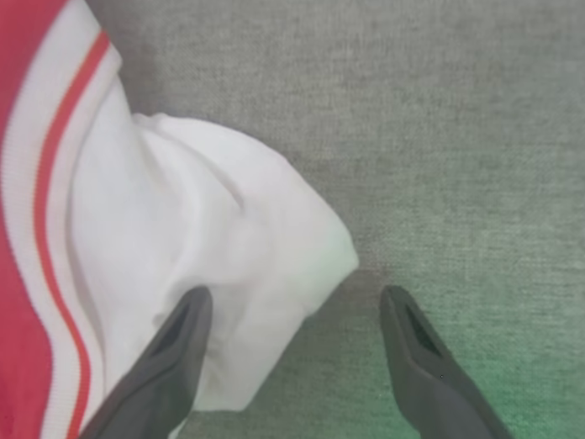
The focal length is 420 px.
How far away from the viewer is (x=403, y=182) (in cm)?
11.2

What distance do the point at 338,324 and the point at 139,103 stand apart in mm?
95

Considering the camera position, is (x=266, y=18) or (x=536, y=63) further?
(x=266, y=18)

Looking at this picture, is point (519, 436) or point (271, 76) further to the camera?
point (271, 76)

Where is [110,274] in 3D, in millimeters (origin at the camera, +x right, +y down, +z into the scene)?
(-50, 15, 113)

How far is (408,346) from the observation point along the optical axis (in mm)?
83

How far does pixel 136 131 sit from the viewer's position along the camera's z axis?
0.378ft

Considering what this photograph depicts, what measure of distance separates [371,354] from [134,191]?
76 mm

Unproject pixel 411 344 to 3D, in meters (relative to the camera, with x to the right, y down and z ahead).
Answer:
(0.024, 0.025, 0.084)

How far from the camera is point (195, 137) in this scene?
11.7 cm

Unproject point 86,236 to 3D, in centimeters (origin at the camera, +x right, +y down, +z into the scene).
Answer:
(-5.7, 0.5, 11.5)

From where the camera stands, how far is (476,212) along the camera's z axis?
106mm

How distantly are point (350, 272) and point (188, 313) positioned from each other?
4.2 cm

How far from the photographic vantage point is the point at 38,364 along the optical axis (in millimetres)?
117

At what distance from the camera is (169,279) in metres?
0.11

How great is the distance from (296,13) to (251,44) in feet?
0.05

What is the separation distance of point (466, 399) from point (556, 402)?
0.150ft

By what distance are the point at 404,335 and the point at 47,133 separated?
10.4cm

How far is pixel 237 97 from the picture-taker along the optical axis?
0.13 m

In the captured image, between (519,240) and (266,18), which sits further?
(266,18)

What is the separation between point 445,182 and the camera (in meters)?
0.11
